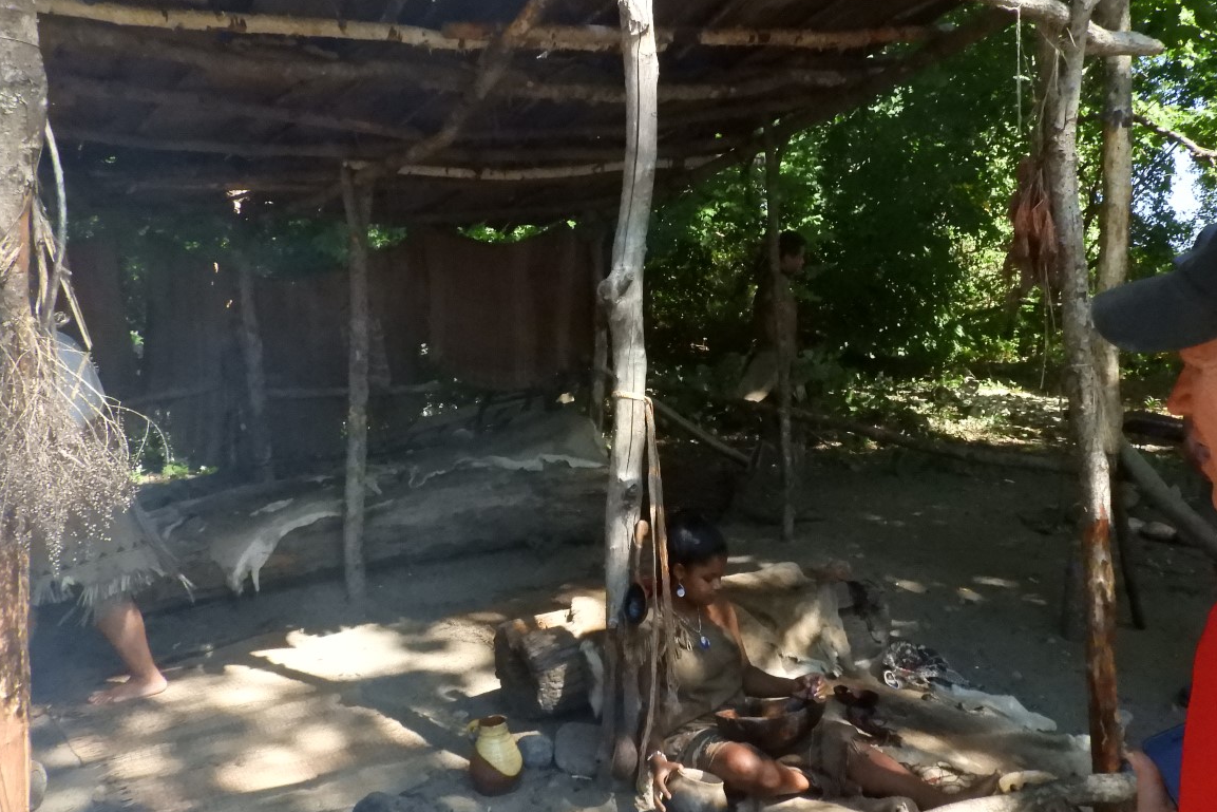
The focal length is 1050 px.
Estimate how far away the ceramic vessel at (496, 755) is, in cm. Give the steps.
Endpoints: (495, 714), (495, 795)
Physical span ≈ 24.2 cm
Apparent span = 795 - 714 = 81 px
Distance = focal length * physical span / apparent span = 1050 * 24.2 / 81 = 313.7 cm
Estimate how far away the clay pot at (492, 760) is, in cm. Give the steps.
Endpoints: (496, 714), (495, 795)
Physical span ≈ 24.3 cm
Apparent span = sqrt((496 - 495)^2 + (795 - 714)^2) = 81 px
Distance = focal length * physical span / apparent span = 1050 * 24.3 / 81 = 315.0 cm
